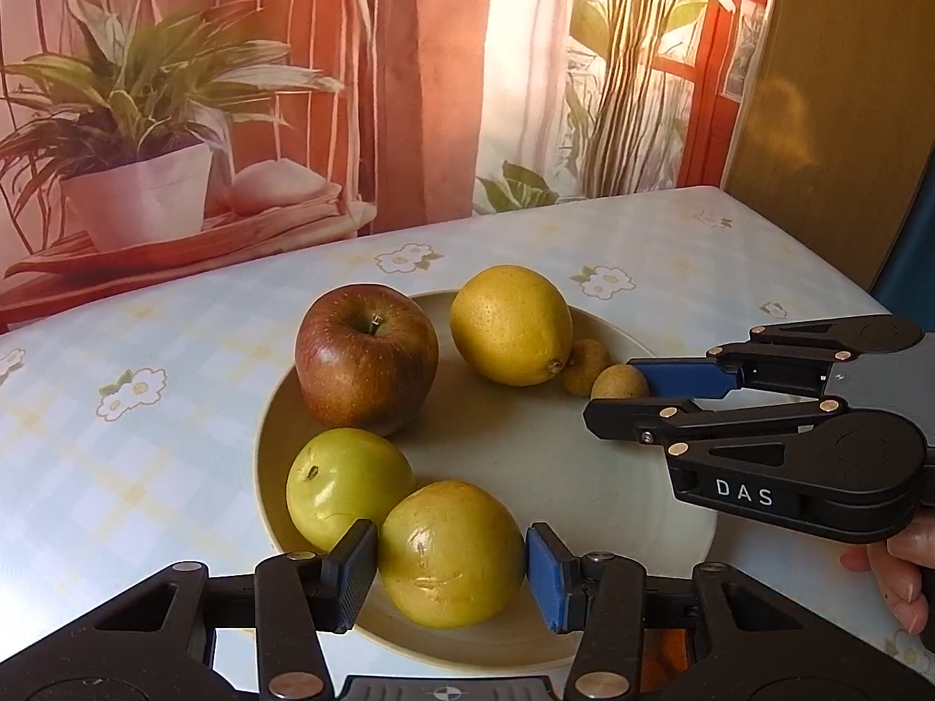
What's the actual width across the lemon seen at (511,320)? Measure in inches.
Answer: 2 inches
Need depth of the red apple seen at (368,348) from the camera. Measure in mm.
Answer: 200 millimeters
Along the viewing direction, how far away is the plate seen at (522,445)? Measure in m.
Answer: 0.24 meters
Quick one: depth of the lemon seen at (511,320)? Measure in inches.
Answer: 9 inches
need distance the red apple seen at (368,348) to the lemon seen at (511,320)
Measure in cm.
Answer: 7 centimeters
